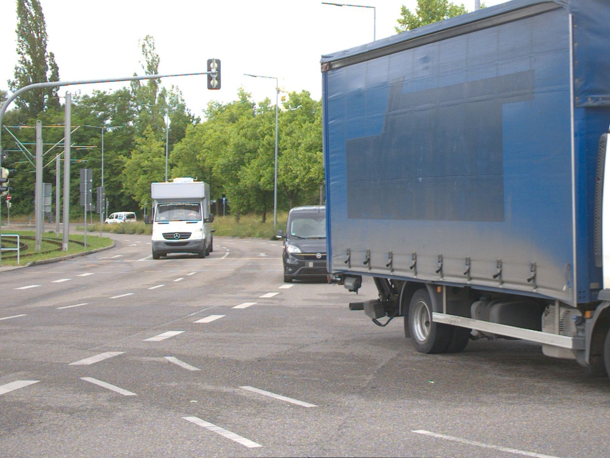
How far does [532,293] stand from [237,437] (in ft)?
13.7

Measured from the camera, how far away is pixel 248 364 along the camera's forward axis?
47.5 ft

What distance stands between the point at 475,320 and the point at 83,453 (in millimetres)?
6183

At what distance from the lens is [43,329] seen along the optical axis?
1952 centimetres

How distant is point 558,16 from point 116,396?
5.31 m

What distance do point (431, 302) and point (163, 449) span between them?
257 inches

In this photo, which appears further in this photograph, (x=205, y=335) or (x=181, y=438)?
(x=205, y=335)

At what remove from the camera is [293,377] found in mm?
13247

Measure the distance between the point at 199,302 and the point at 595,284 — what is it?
14.0m

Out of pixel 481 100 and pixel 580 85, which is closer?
pixel 580 85

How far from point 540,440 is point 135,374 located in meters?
5.52

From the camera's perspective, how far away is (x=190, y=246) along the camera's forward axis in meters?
48.1

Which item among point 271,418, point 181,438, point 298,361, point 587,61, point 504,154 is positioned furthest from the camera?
point 298,361

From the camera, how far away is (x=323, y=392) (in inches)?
478

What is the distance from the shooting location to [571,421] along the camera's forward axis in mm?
10287

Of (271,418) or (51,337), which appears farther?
(51,337)

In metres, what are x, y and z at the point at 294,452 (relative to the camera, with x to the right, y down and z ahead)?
(-0.07, 1.51, 8.91)

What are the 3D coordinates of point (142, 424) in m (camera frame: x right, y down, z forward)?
(-1.26, 1.50, 10.13)

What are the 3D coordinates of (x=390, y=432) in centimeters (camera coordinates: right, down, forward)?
(64, 151, 977)

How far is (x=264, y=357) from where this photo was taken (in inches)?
607

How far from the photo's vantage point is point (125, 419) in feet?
34.1

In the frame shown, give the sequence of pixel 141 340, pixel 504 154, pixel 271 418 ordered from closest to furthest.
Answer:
pixel 271 418, pixel 504 154, pixel 141 340

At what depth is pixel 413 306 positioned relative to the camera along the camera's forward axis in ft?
52.0
